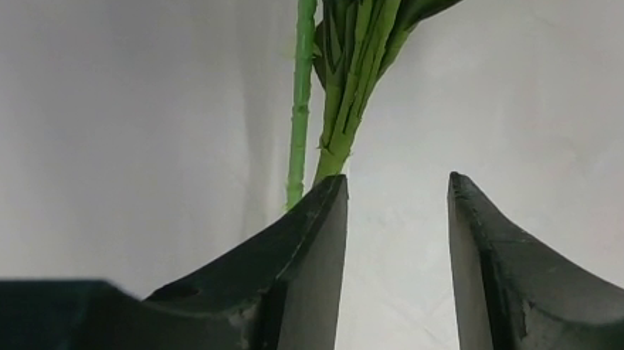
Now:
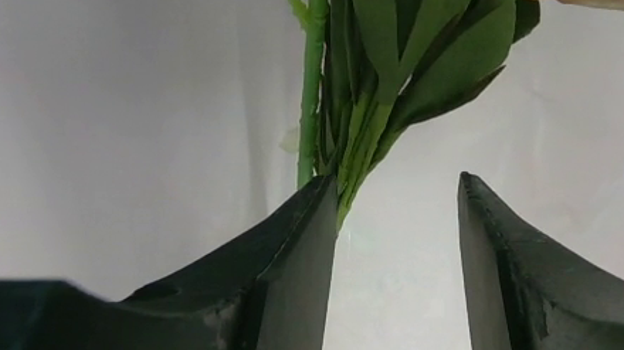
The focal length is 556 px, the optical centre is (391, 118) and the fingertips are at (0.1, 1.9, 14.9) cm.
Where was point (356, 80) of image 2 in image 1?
out of view
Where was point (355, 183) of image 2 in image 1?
[365, 90]
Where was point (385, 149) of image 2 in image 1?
[394, 51]
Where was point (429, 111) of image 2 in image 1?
[438, 5]
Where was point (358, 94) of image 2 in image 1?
out of view
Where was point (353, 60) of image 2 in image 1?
out of view
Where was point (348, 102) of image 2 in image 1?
[352, 2]
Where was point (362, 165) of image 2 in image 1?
[371, 70]
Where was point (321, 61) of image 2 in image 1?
out of view
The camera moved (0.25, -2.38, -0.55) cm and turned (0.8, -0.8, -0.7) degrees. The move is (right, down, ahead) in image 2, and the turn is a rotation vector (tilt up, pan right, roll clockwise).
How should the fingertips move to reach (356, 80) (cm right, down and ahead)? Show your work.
Match in image 1: out of view, so can't triangulate
Estimated depth: about 13.3 cm
Right of the camera = (x - centre x) * depth / focal length = (356 - 391) * 13.3 / 556 = -0.8 cm
Down from the camera = (y - centre y) * depth / focal length = (80 - 118) * 13.3 / 556 = -0.9 cm
Offset = (right, down, depth) - fingertips = (-0.8, -0.9, 13.3) - (0.1, 1.9, 14.9) = (-0.9, -2.8, -1.6) cm
If I closed now, would that point be between the fingertips? no
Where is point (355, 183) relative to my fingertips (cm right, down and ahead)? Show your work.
Match in image 1: (365, 90)
Lens distortion: small
Corrected for the turn = (365, 90) rotated by (-0.8, 0.8, 0.7) degrees = (373, 98)
Disparity in y = 98 - 183 = -85 px
Pixels from centre = 98 - 118 = -20 px
Depth = (focal length * move down - pixels from centre * move ahead) / disparity = (556 * (-2.38) - (-20) * (-0.55)) / (-85) = (-1323.28 - 11) / (-85) = -1334.28 / (-85) = 15.7 cm
Right of the camera = (x - centre x) * depth / focal length = (355 - 391) * 15.7 / 556 = -1.0 cm
Down from the camera = (y - centre y) * depth / focal length = (183 - 118) * 15.7 / 556 = 1.8 cm
Offset = (right, down, depth) - fingertips = (-1.0, 1.8, 15.7) - (0.1, 1.9, 14.9) = (-1.1, -0.1, 0.8) cm
If I closed now, would that point be between the fingertips? yes
